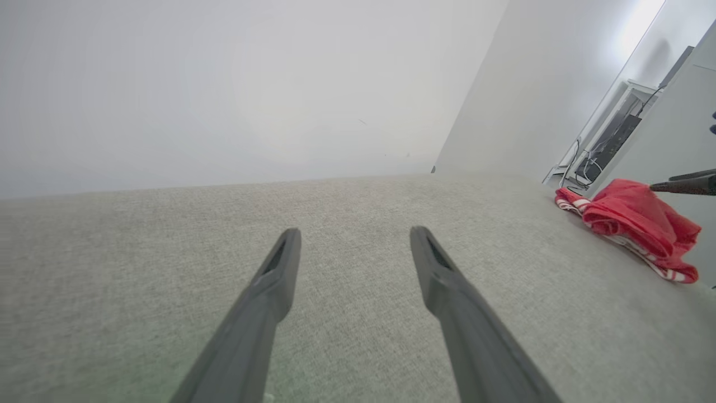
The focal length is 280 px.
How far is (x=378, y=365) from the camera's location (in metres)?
0.133

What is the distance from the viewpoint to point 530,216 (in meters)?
0.333

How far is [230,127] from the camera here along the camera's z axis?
372 millimetres

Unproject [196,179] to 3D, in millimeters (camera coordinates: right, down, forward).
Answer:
(-226, -19, 380)

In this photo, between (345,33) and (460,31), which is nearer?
(345,33)

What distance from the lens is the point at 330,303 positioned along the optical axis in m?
0.158

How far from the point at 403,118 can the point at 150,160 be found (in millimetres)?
425

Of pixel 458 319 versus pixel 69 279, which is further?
pixel 69 279

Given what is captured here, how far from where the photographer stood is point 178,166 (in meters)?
0.359

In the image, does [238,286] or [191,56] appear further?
[191,56]

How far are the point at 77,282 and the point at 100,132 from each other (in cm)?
23.7

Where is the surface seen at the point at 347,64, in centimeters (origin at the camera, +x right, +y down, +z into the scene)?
(-1.4, -19.8, 42.2)

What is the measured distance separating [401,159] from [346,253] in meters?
0.453

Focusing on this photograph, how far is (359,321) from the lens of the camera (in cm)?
15.1

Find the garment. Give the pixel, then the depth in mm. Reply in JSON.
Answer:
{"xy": [632, 224], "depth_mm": 317}

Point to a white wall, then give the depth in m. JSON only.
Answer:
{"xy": [224, 84], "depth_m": 0.341}

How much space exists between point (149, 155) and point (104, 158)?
0.045m

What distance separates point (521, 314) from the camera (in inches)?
7.25

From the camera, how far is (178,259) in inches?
6.43
